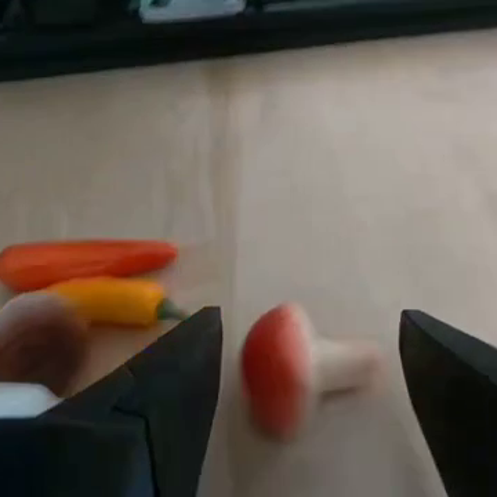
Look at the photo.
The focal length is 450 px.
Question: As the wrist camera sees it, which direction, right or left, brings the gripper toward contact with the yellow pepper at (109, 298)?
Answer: left

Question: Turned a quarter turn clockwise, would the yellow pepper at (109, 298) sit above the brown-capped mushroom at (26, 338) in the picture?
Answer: no

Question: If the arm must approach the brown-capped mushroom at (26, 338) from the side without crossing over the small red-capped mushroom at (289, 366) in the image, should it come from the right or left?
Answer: left

